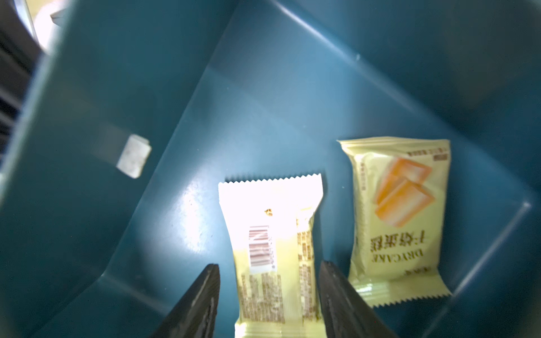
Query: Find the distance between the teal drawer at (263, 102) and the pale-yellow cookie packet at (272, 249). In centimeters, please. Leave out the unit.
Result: 8
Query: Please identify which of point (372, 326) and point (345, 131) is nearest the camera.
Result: point (372, 326)
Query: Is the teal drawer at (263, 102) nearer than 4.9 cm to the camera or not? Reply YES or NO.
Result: NO
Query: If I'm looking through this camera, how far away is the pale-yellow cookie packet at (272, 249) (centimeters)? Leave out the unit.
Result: 11
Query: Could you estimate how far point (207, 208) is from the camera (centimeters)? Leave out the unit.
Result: 12
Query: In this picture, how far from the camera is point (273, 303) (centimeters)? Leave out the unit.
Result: 11
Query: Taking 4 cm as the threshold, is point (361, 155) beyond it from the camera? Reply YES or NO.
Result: YES
